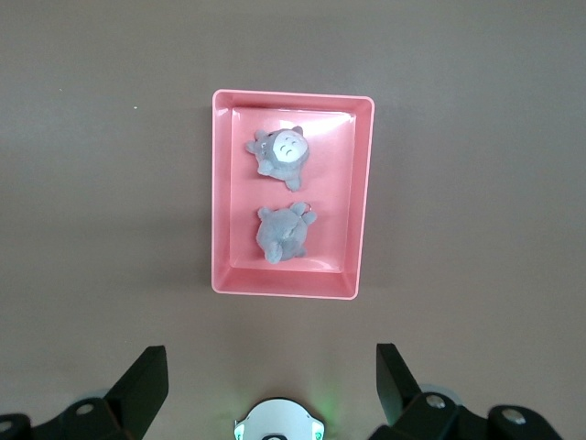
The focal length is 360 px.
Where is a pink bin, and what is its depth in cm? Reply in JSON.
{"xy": [223, 192], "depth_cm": 61.1}
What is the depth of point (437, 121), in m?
0.621
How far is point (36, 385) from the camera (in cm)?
73.6
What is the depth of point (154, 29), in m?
0.599
